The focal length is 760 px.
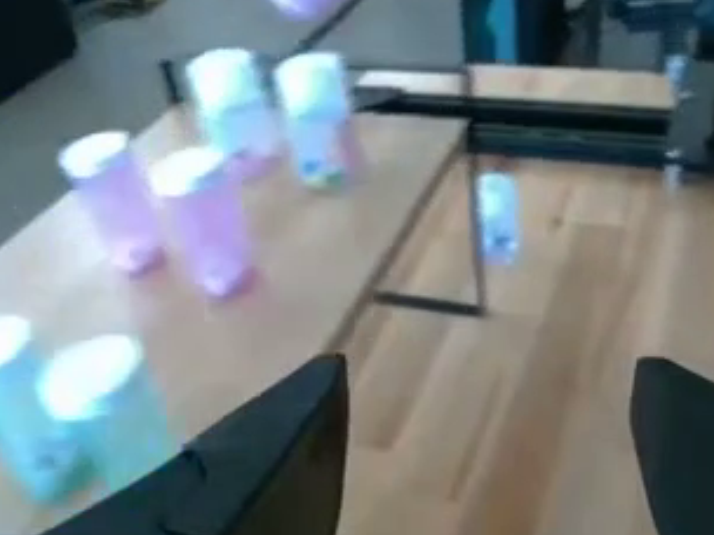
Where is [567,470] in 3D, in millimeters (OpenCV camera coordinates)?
(114, 110, 402)

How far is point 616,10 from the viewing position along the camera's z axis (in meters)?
2.329

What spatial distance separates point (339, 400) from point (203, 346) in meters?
0.227

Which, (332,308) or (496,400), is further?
(496,400)

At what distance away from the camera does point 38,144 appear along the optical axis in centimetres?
274.6

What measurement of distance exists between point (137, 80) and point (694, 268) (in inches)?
112.81

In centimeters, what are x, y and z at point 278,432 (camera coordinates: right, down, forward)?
(-0.8, 1.7, 8.0)

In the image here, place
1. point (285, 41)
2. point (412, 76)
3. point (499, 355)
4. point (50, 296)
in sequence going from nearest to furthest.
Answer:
point (50, 296)
point (499, 355)
point (412, 76)
point (285, 41)

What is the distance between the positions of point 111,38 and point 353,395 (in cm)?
338.3

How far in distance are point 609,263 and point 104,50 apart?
323.8 cm

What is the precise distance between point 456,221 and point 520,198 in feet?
0.193

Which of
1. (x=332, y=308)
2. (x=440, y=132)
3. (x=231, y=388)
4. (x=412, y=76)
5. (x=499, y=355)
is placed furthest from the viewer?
(x=412, y=76)

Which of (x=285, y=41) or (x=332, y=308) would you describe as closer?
(x=332, y=308)

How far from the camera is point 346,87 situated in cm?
37.7

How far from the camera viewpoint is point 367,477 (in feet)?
1.386

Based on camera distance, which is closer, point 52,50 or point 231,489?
point 231,489

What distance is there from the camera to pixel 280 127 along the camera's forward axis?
444 mm

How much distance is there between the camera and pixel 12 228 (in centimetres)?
232.3

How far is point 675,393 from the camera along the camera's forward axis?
0.291 feet

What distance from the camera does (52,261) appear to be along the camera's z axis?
38.0cm

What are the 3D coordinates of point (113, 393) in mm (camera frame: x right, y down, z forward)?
(-65, 34, 213)

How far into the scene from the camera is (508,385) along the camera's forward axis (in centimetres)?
45.6

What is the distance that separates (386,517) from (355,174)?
0.592 ft
